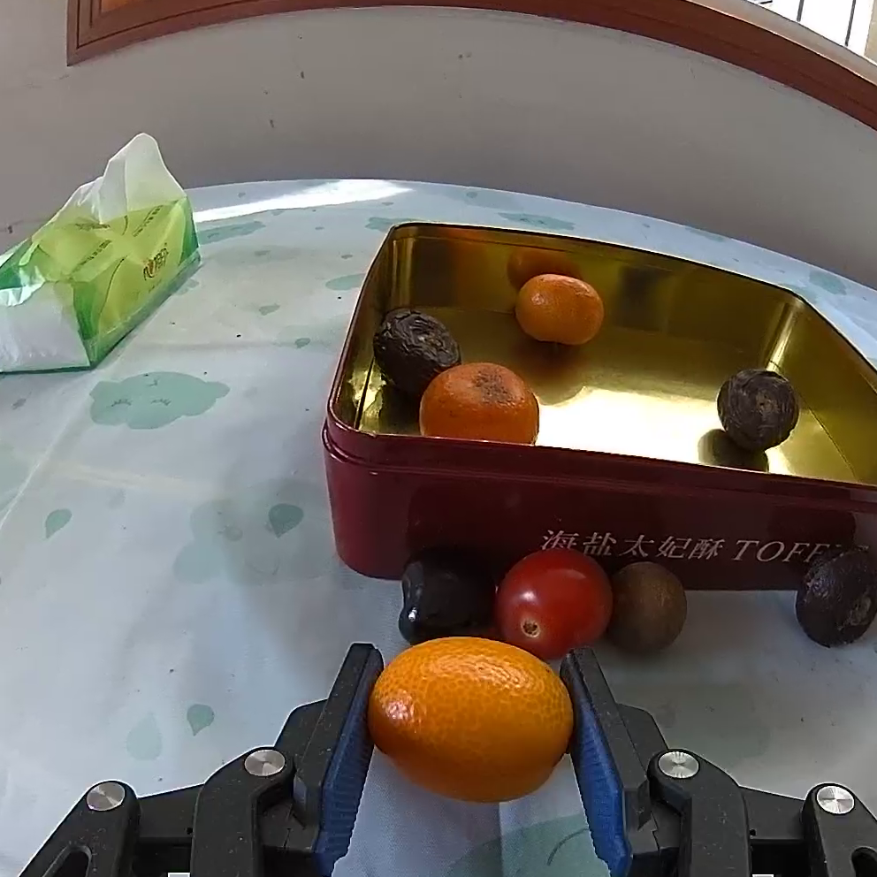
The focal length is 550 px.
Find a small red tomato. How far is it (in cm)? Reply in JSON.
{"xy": [552, 599], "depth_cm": 12.9}
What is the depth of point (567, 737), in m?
0.099
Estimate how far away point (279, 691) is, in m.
0.129
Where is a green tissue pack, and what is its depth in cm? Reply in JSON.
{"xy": [61, 301], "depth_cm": 19.3}
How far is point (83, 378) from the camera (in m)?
0.214
